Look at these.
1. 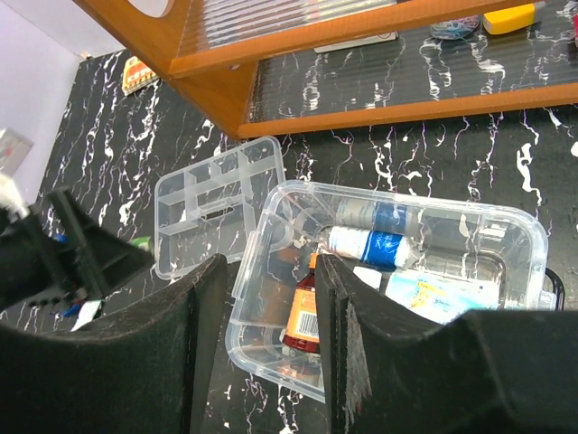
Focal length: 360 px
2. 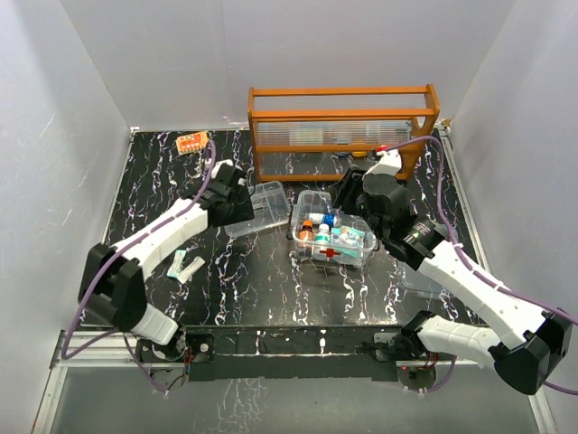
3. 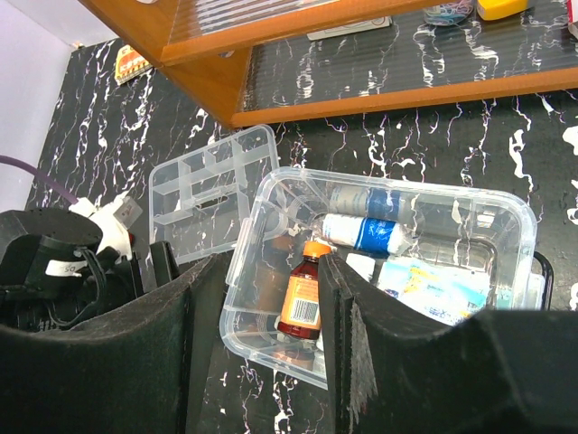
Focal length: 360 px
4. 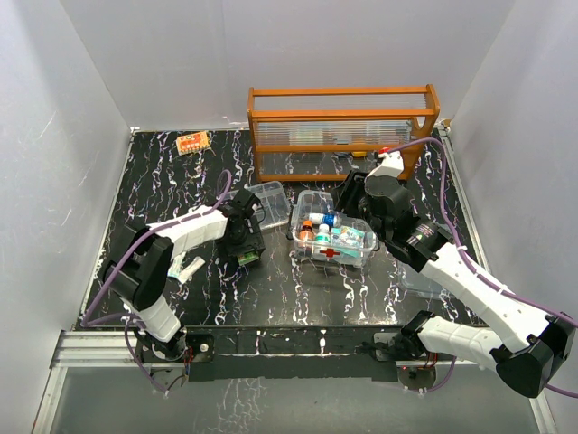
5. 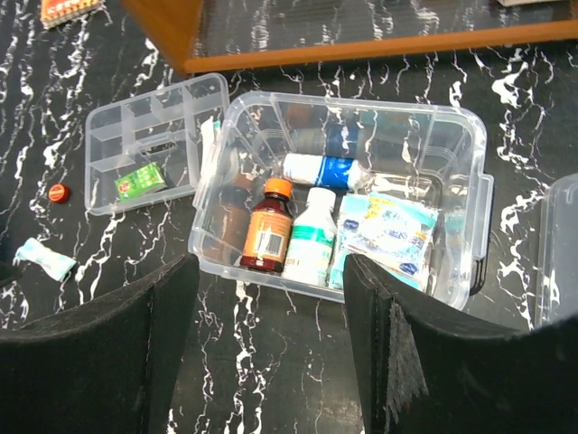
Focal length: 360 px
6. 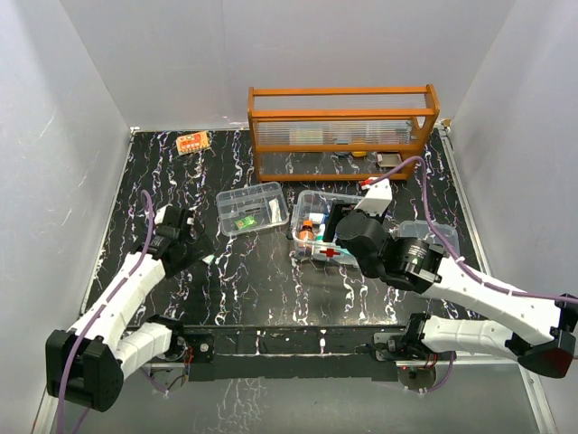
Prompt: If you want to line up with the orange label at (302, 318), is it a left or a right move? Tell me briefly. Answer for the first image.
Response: From what I can see, right.

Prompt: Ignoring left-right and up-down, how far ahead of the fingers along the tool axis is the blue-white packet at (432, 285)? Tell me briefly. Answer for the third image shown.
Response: Looks like 0.074 metres.

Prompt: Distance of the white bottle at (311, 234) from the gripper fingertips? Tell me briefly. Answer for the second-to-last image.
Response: 0.203 metres, roughly.

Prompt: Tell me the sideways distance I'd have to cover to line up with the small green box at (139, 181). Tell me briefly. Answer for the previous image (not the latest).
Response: Maybe 0.175 metres left.

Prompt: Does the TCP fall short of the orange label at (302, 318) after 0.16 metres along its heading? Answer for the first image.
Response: No

